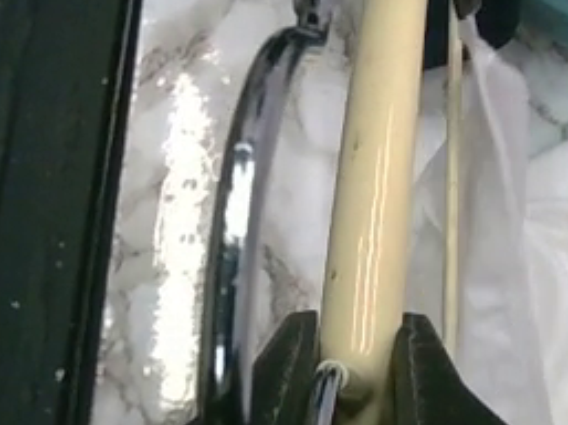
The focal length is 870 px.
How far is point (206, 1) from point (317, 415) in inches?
13.44

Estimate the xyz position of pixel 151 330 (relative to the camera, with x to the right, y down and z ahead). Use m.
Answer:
(-0.055, 0.050, 0.376)

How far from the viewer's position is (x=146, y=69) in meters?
0.420

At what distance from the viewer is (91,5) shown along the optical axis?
0.436 metres

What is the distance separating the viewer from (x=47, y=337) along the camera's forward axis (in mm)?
380

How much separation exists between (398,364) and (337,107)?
294mm

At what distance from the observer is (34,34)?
0.432 m

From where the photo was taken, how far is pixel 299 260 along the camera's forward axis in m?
0.381

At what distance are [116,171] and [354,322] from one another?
291 mm

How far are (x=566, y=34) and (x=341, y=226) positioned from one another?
0.263 meters

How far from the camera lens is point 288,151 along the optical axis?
400mm

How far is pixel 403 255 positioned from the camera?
0.135 meters

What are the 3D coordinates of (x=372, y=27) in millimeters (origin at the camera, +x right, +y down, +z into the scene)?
(16, -32, 151)

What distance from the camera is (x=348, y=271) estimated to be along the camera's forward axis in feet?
0.435

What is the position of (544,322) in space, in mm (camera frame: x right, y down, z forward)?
(105, 44, 340)

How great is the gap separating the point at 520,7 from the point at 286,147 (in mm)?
122

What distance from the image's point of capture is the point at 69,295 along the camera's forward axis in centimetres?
38.6

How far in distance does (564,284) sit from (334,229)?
231 mm
